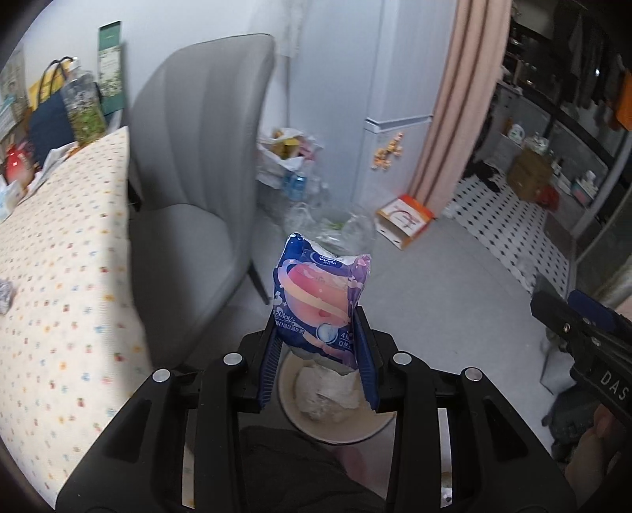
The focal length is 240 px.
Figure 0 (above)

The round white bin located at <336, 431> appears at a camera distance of 42.5 cm.
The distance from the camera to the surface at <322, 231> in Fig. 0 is 93.3 cm.
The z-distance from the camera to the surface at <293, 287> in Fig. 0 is 11.0 cm.
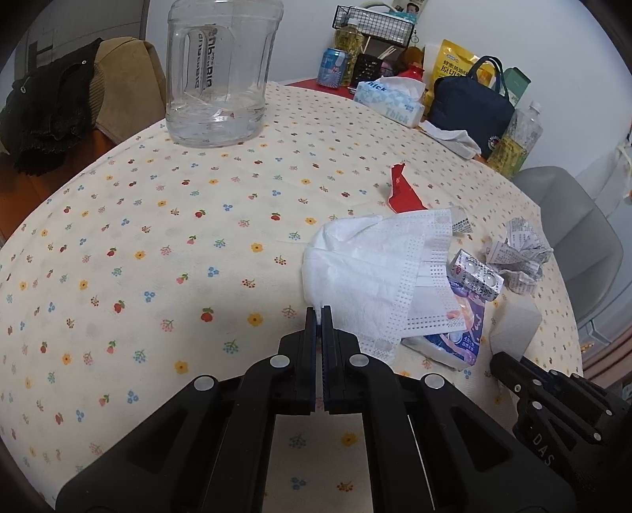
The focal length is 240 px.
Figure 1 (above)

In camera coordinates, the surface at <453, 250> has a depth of 19.8 cm.
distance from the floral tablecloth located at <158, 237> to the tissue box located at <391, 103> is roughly 45.8 cm
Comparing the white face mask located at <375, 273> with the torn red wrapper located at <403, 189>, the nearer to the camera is the white face mask.
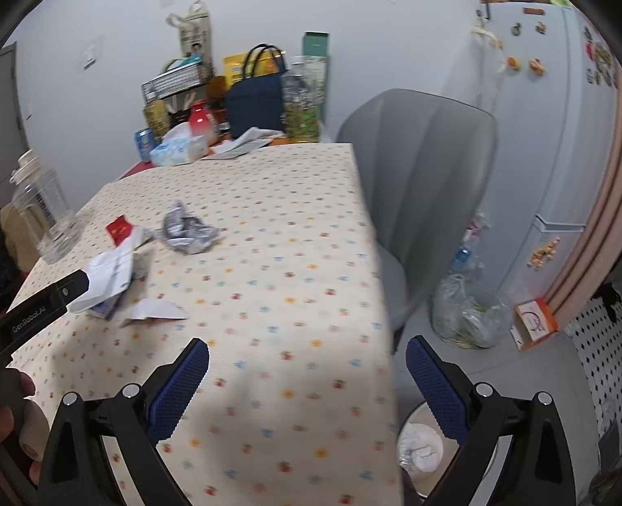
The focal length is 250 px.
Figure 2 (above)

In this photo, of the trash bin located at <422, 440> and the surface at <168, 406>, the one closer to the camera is the surface at <168, 406>.
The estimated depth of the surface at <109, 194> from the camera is 49.1 cm.
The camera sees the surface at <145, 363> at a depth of 17.1 cm.
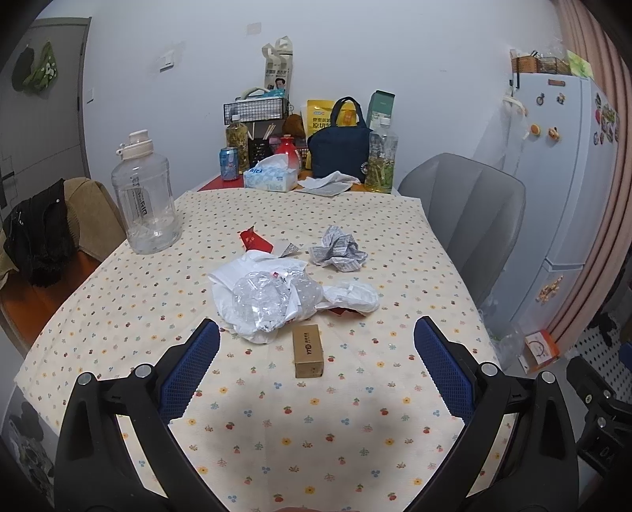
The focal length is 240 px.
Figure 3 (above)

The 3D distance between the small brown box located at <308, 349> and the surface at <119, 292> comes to 31.4 cm.
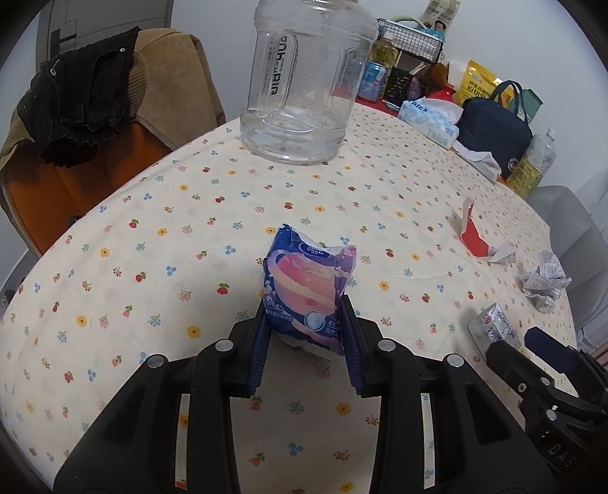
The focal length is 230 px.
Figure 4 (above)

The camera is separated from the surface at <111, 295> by 10.4 cm.
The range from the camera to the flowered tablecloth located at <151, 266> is 12.5 cm.
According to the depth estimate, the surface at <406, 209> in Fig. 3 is 60.3 cm from the camera.
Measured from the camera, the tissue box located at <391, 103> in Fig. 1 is 39.5 cm away.
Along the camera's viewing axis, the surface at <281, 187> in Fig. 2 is 39.5 cm out.
